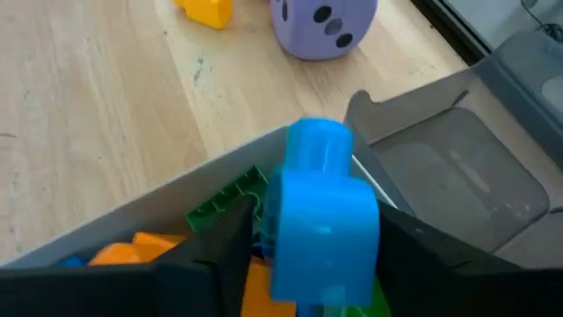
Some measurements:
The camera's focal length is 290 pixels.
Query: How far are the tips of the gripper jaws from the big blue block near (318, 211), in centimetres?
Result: 2.7
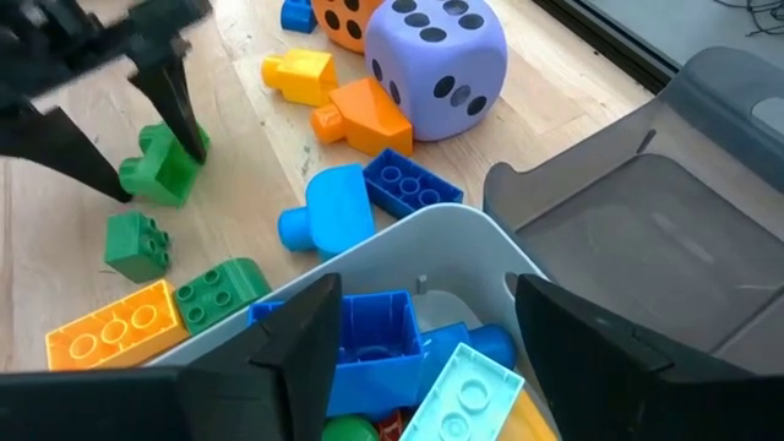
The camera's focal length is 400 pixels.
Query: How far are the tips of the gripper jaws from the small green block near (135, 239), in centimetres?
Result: 20.5
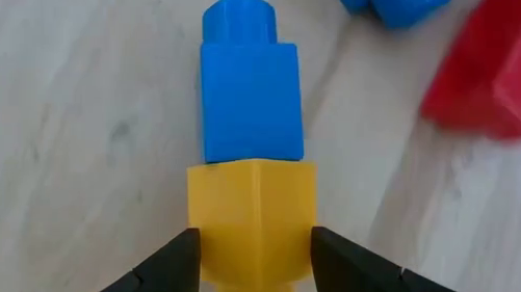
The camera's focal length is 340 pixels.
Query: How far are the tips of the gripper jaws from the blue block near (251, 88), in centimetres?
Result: 4.8
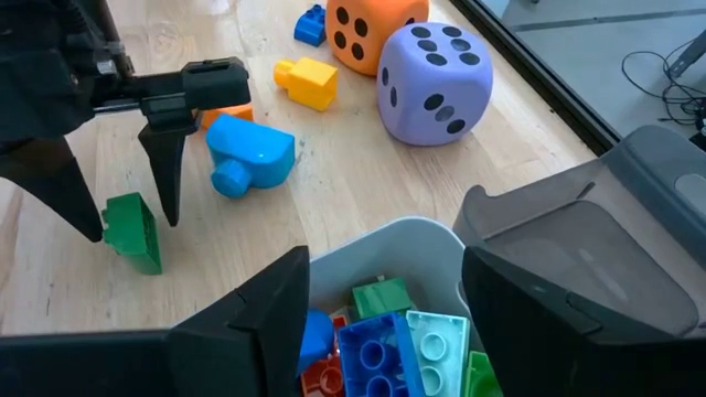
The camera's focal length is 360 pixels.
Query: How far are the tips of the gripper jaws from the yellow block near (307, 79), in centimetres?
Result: 25.0
